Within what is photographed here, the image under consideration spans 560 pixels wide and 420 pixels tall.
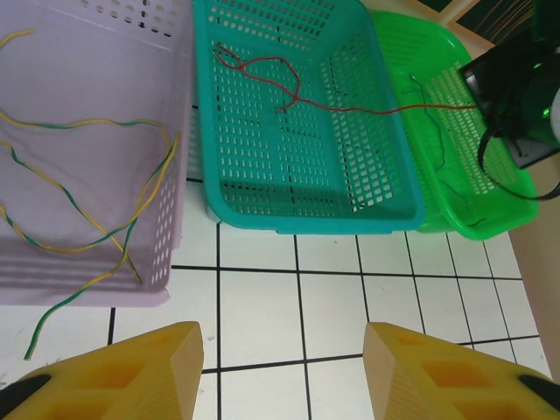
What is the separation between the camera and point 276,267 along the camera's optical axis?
1.327ft

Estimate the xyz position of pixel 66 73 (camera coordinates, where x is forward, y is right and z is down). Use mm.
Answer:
(359, -222, -145)

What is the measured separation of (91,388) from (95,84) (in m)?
0.387

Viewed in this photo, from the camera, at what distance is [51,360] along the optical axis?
0.910 ft

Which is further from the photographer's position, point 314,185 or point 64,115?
point 314,185

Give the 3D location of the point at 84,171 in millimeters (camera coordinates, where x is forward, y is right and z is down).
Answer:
(336, -190, -40)

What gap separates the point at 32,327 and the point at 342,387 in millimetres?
314

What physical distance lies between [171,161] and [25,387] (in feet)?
0.940

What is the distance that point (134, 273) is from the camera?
32.6 cm

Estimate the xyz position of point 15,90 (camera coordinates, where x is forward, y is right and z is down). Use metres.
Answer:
(0.330, -0.253, -0.117)

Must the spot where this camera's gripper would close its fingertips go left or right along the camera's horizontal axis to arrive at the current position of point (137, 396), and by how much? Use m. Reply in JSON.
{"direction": "left", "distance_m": 0.025}

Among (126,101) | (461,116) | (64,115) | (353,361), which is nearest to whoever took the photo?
(64,115)

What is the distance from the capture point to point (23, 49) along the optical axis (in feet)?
1.135

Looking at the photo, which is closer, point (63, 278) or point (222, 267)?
point (63, 278)

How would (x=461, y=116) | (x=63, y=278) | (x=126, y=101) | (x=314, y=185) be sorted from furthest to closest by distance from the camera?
1. (x=461, y=116)
2. (x=314, y=185)
3. (x=126, y=101)
4. (x=63, y=278)

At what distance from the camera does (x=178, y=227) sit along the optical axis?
28.2cm

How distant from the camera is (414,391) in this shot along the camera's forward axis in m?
0.062

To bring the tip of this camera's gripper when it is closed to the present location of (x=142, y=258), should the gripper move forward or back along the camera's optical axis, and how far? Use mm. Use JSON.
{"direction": "forward", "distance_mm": 243}

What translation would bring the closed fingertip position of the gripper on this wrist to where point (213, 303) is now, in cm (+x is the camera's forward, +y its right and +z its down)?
(26.2, -6.8, 6.0)

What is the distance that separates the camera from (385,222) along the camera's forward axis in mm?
362

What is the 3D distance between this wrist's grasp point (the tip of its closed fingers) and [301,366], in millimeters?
315

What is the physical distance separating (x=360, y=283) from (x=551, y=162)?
52.1 cm

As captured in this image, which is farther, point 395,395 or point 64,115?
point 64,115

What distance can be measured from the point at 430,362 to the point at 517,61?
286mm

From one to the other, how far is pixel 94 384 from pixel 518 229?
0.833 m

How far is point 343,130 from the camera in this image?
0.495 meters

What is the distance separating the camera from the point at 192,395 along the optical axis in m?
0.088
